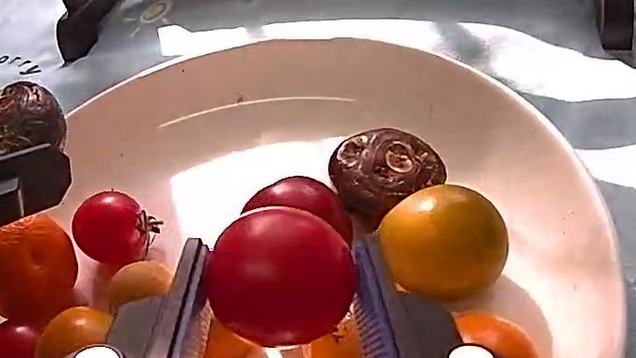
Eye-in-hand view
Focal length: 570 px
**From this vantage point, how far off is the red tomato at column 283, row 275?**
10.5cm

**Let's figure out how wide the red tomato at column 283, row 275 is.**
3.0cm

